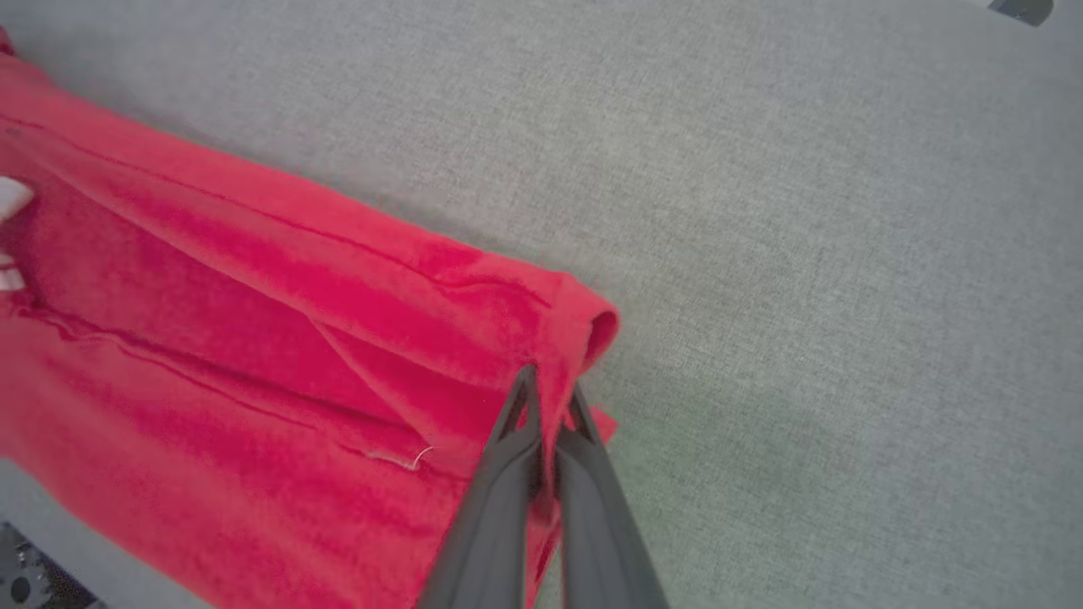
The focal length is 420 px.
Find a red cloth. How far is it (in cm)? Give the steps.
Location: (338, 339)
Edge pixels: (143, 560), (307, 182)
Span in the image = sqrt((307 - 143)^2 + (560 - 182)^2) = 412 px
Real span: about 16.1 cm
Distance from the camera = focal length * real span / span in the image = 420 * 16.1 / 412 = 16.4 cm
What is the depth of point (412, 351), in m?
0.16
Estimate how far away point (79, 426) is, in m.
0.16
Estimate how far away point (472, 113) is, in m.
0.20
